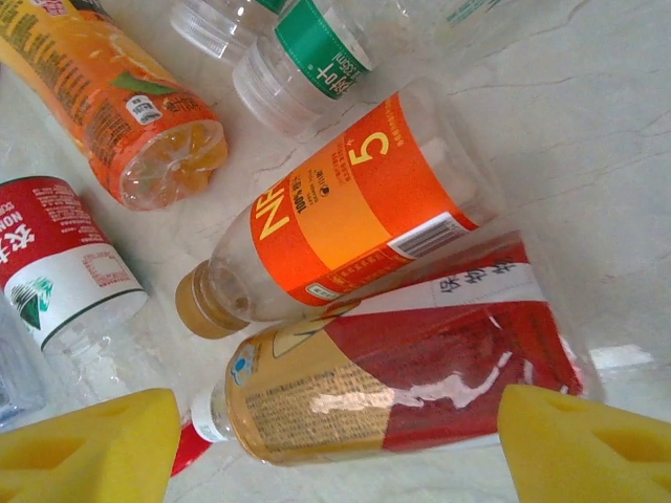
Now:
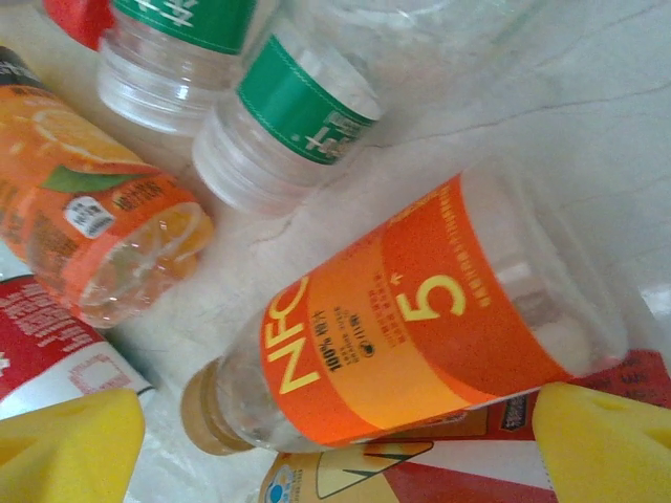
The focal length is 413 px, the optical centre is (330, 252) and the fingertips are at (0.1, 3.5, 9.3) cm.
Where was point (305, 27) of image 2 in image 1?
out of view
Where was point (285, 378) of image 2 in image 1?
[265, 227]
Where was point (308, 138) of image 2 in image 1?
[319, 70]
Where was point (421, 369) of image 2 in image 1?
[358, 199]
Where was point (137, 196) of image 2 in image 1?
[181, 104]
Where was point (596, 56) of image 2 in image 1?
[522, 54]
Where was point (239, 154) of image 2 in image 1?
[270, 76]
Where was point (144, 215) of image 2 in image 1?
[183, 118]
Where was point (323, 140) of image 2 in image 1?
[329, 74]
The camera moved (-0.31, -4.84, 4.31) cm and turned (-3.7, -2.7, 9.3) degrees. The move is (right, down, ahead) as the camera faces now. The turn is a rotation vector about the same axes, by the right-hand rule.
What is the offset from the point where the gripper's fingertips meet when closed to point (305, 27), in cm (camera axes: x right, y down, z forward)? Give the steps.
In image 1: out of view, so can't triangulate
Depth ≈ 9.7 cm
Right of the camera = (x − centre x) × depth / focal length = (305 − 330) × 9.7 / 413 = -0.6 cm
Down from the camera = (y − centre y) × depth / focal length = (27 − 252) × 9.7 / 413 = -5.3 cm
From the fingertips = (right, down, depth) − fingertips = (-0.6, -5.3, 9.7) − (0.1, 3.5, 9.3) = (-0.7, -8.8, 0.4) cm
Between the fingers? no
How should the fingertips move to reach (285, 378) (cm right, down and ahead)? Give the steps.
In image 1: (265, 227)
Lens distortion: small
Without the rotation = (265, 227) rotated by (3.7, 2.7, -9.3) degrees = (279, 210)
Shift in y = 210 − 378 = -168 px
Pixels from centre = 210 − 252 = -42 px
Depth = (focal length × move down − pixels from centre × move ahead) / shift = (413 × (-4.84) − (-42) × 4.31) / (-168) = (-1998.92 − (-181.02)) / (-168) = -1817.9 / (-168) = 10.8 cm
Right of the camera = (x − centre x) × depth / focal length = (285 − 330) × 10.8 / 413 = -1.2 cm
Down from the camera = (y − centre y) × depth / focal length = (378 − 252) × 10.8 / 413 = 3.3 cm
From the fingertips = (right, down, depth) − fingertips = (-1.2, 3.3, 10.8) − (0.1, 3.5, 9.3) = (-1.3, -0.2, 1.5) cm
Between the fingers? maybe
